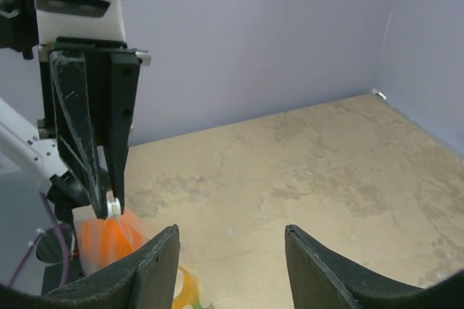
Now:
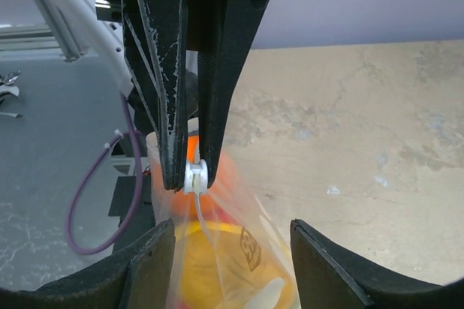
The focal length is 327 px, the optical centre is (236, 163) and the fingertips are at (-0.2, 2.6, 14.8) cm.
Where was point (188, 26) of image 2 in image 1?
[95, 132]
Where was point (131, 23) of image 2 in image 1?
[62, 137]
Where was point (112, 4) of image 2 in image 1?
[49, 130]
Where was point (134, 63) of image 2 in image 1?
[66, 158]
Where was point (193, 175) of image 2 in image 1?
[112, 205]
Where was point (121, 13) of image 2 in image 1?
[55, 134]
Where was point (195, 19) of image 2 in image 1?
[98, 127]
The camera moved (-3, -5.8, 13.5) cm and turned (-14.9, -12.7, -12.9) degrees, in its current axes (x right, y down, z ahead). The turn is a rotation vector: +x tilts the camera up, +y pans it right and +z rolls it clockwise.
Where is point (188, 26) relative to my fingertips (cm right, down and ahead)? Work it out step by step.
Match in image 1: (95, 132)
Lens distortion: small
With the camera's turn undone = (95, 132) rotated by (14.9, 12.7, 12.9) degrees = (188, 24)
Parallax in y = 24 - 26 = -2 px, too small to triangulate
Depth by eye: about 13.5 cm
Right of the camera = (x - centre x) * depth / focal length = (188 - 236) * 13.5 / 327 = -2.0 cm
Down from the camera = (y - centre y) * depth / focal length = (26 - 163) * 13.5 / 327 = -5.7 cm
From the fingertips = (right, down, depth) - fingertips = (-2.0, -5.7, 13.5) - (-0.2, 2.6, 14.8) = (-1.8, -8.3, -1.3) cm
Between the fingers? no
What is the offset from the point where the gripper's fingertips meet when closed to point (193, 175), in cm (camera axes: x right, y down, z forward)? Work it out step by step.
Match in image 1: (112, 205)
Lens distortion: small
With the camera's turn undone = (112, 205) rotated by (14.9, 12.7, 12.9) degrees = (192, 100)
Parallax in y = 100 - 175 = -75 px
Pixels from centre = 100 - 163 = -63 px
Depth = (focal length * move down - pixels from centre * move ahead) / parallax = (327 * (-5.8) - (-63) * 13.5) / (-75) = (-1896.6 - (-850.5)) / (-75) = -1046.1 / (-75) = 13.9 cm
Right of the camera = (x - centre x) * depth / focal length = (193 - 236) * 13.9 / 327 = -1.8 cm
Down from the camera = (y - centre y) * depth / focal length = (175 - 163) * 13.9 / 327 = 0.5 cm
From the fingertips = (right, down, depth) - fingertips = (-1.8, 0.5, 13.9) - (-0.2, 2.6, 14.8) = (-1.6, -2.1, -0.9) cm
Between the fingers? no
